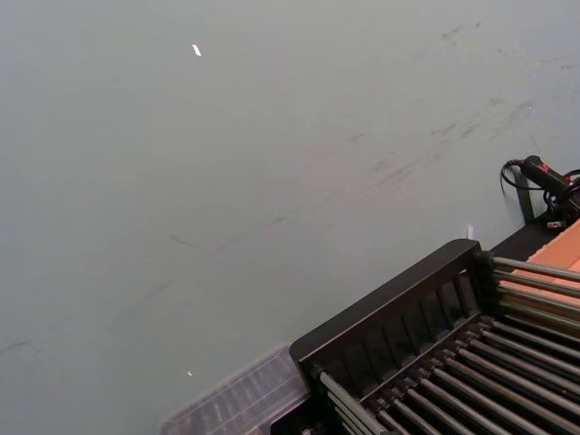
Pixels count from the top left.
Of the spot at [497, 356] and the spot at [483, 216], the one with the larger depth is the spot at [483, 216].
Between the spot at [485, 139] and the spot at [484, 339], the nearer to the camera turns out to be the spot at [484, 339].
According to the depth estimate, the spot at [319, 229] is 45.4 cm from the camera.
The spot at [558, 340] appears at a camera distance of 35.0 cm.
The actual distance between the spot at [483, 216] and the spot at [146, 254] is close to 45.6 cm.
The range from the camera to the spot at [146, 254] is 39.9 cm.
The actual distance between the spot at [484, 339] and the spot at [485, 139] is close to 27.1 cm.
